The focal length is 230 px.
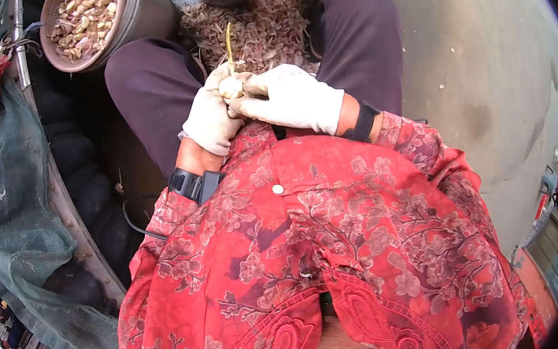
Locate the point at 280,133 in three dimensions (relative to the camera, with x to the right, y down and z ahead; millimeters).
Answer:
(3, -58, 315)

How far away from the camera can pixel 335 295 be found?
0.113m

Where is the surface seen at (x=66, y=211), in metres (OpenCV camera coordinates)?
(-0.408, 0.079, 0.285)

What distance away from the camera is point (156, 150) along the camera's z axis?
12.48 inches

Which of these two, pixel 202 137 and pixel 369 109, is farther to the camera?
pixel 202 137

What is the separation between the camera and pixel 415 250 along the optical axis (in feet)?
0.533

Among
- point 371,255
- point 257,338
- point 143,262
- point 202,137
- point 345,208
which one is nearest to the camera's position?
point 257,338

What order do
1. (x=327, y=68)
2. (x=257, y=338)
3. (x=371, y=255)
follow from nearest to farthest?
(x=257, y=338), (x=371, y=255), (x=327, y=68)

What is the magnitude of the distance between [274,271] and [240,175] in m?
0.104

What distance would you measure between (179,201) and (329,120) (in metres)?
0.217

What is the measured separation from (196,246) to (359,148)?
0.199 metres

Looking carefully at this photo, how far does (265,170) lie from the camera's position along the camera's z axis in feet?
0.762

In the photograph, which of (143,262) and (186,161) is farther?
(186,161)

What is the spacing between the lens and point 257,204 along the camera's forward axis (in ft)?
0.682

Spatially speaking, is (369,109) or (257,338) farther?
(369,109)

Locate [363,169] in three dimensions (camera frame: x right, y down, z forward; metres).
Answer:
(0.088, -0.005, 0.220)

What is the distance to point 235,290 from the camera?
161mm

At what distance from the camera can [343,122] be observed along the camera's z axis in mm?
246

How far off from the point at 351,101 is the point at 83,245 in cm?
55.1

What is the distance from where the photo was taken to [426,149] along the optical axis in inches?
9.14

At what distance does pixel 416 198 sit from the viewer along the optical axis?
0.189 metres

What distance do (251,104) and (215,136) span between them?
65 mm

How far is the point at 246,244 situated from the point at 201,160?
0.500ft
